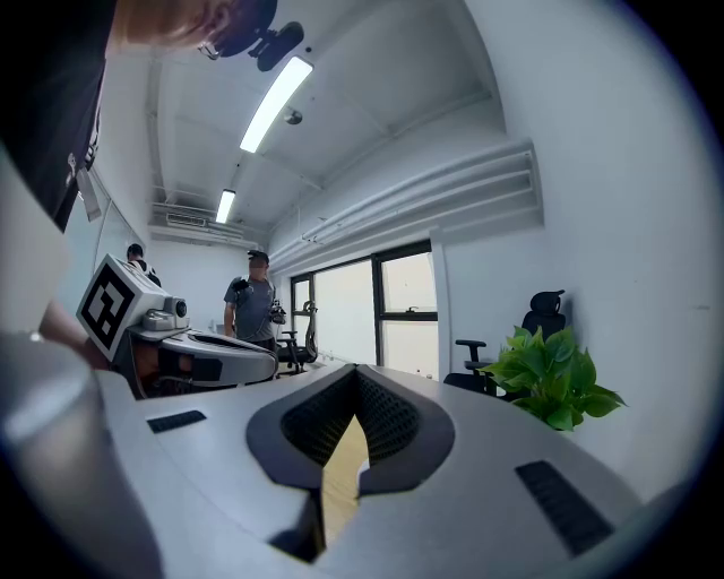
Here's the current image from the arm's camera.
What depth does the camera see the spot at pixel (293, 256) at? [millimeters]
3105 mm.
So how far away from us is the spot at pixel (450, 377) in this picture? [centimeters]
118.1 cm.
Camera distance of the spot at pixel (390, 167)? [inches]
71.1 in.
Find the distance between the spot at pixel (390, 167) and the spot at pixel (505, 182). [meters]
1.264 m.
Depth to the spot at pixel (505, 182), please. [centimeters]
108.5 cm.
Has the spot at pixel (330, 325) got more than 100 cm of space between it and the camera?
Yep.
